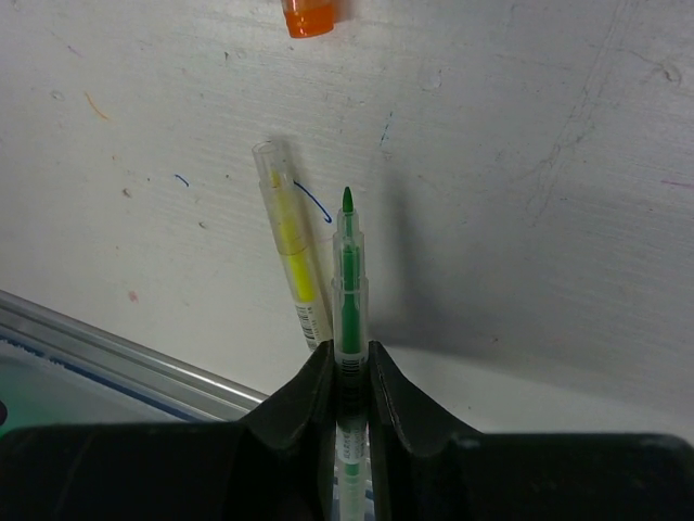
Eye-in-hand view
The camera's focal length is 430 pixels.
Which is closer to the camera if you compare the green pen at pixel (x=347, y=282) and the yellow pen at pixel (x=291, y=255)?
green pen
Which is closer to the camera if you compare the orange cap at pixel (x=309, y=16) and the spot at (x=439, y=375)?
orange cap at pixel (x=309, y=16)
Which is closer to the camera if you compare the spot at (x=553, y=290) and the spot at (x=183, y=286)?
spot at (x=553, y=290)
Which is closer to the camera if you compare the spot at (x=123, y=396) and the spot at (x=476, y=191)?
spot at (x=476, y=191)
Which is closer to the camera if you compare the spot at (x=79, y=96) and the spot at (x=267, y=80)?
spot at (x=267, y=80)
